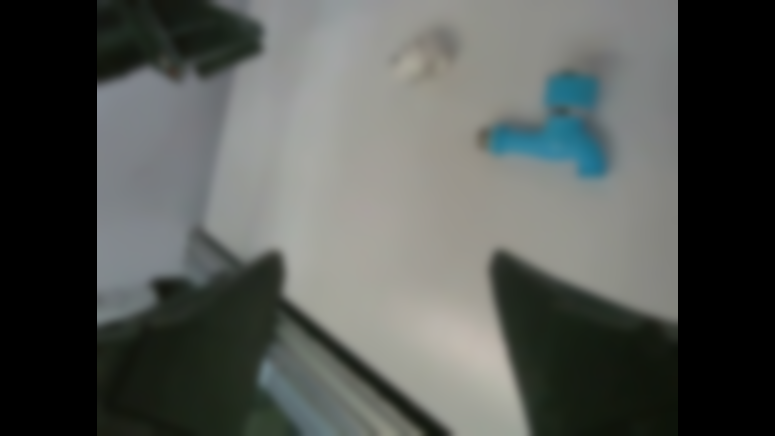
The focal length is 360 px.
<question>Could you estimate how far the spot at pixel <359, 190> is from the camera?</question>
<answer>That's 457 mm.</answer>
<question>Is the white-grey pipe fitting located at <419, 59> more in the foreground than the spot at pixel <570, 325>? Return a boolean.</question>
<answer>false</answer>
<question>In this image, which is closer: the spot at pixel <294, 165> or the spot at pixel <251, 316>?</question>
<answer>The spot at pixel <251, 316> is the nearer one.</answer>
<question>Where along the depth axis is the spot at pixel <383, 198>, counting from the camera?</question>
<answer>It's roughly 430 mm from the lens.</answer>
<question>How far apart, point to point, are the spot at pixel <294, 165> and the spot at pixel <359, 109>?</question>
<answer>Estimated: 156 mm.</answer>
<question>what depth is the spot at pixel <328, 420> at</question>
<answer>Looks like 461 mm.</answer>
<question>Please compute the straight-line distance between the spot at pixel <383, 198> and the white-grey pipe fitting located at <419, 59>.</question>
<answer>It comes to 159 mm.</answer>
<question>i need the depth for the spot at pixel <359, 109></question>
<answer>Its depth is about 469 mm.</answer>
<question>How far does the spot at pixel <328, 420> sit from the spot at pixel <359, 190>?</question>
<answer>It comes to 303 mm.</answer>
